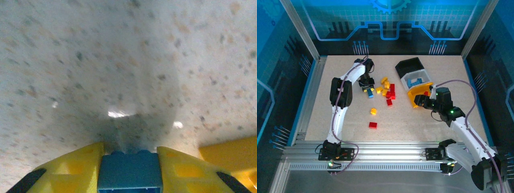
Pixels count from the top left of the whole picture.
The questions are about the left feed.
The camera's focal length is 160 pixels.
In the real scene, the speckled table @ x=121, y=60 and the blue lego brick @ x=130, y=173 are separated by 5.1 centimetres, point to point.
The point at x=96, y=15 lies at a distance from the point at x=74, y=82 of about 2.9 centimetres.
The estimated depth of the speckled table @ x=121, y=60 from the camera is 6.5 centimetres.
The distance from the camera to the point at x=46, y=89 is 7.1 centimetres.
Of the point at x=20, y=163 and the point at x=244, y=65, the one in front from the camera's view is the point at x=244, y=65.
Between the point at x=116, y=66 and the point at x=9, y=159, the distance is 9.0 centimetres.
